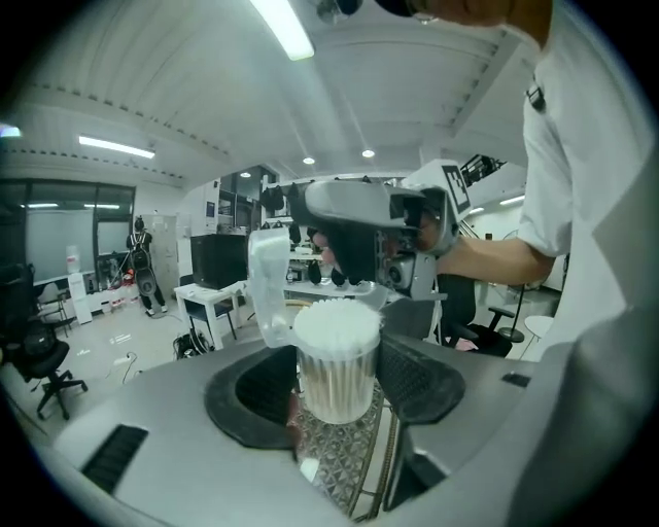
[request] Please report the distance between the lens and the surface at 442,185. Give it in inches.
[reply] ~5.0 in
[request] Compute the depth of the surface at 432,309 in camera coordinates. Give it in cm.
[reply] ~99.6 cm
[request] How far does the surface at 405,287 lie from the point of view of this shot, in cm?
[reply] ~15.7 cm
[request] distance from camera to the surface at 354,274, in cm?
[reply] ~17.8 cm
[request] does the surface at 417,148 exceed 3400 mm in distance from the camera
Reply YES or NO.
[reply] NO
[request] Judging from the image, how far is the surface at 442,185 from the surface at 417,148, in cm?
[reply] ~293.5 cm
